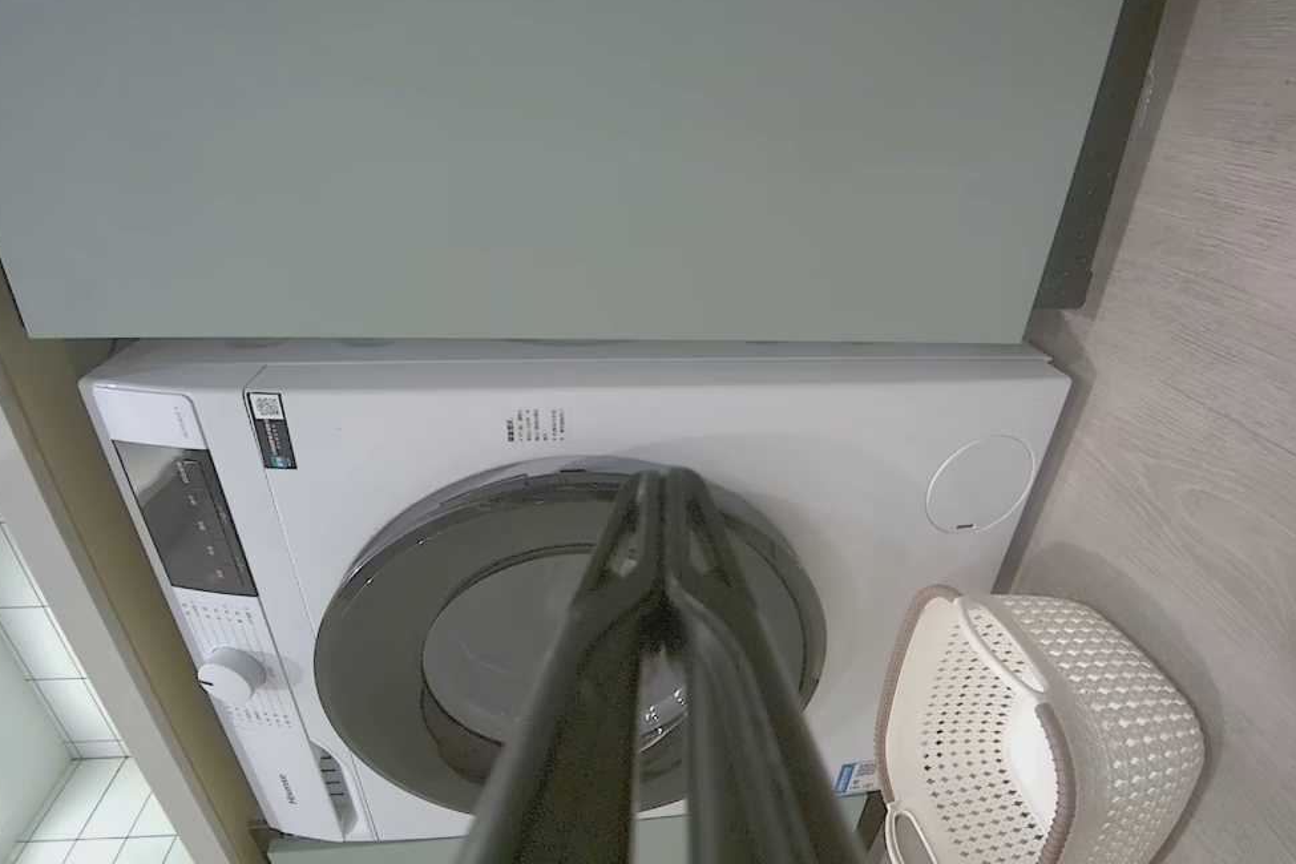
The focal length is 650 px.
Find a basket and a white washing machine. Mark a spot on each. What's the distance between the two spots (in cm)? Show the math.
Basket: at (1077, 729), depth ≈ 47.7 cm
White washing machine: at (368, 483), depth ≈ 56.3 cm
Gap across the image ≈ 59.1 cm
Depth gap = 56.3 − 47.7 = 8.6 cm
Total distance = √(gap across the image² + depth gap²) = √(59.1² + 8.6²) = 59.7 cm
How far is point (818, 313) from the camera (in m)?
0.56
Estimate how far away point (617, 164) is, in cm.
48.5
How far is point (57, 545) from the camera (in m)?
0.52
